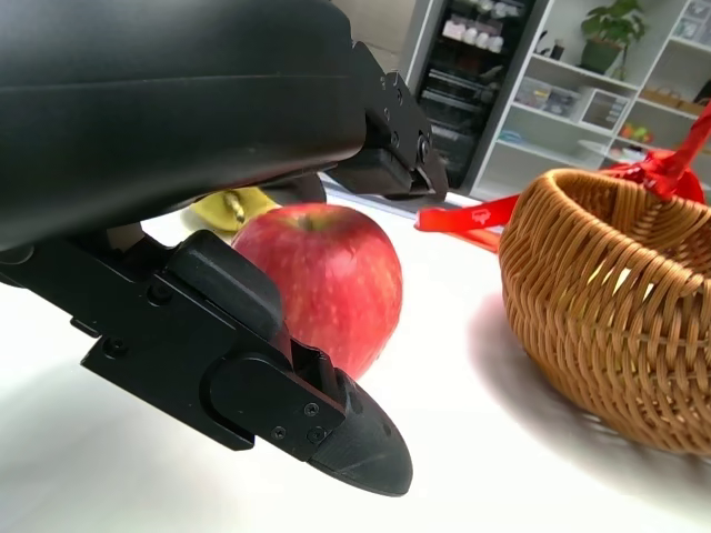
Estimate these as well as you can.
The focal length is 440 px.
Question: What's the z-distance of the spot at pixel x=399, y=24 from the camera, in meters?
Answer: about 2.36 meters

Question: Locate the apple with one point.
Answer: x=320, y=280

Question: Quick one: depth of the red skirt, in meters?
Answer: I can't find the red skirt in this picture.

